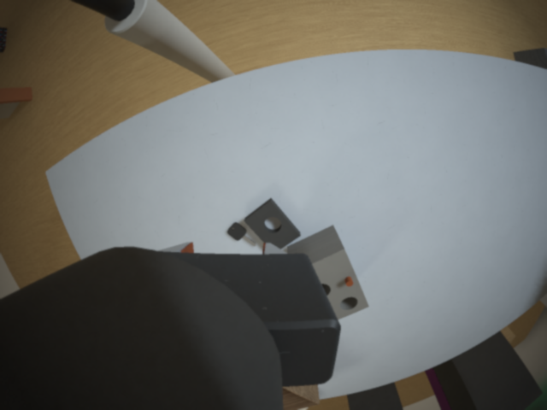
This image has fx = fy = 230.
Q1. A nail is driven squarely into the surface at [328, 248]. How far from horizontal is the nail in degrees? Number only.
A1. 0

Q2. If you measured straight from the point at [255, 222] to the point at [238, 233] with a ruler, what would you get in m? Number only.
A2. 0.038

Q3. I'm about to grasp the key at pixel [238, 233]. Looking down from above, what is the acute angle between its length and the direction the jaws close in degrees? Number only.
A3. 42

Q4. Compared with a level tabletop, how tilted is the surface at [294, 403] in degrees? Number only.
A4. 90

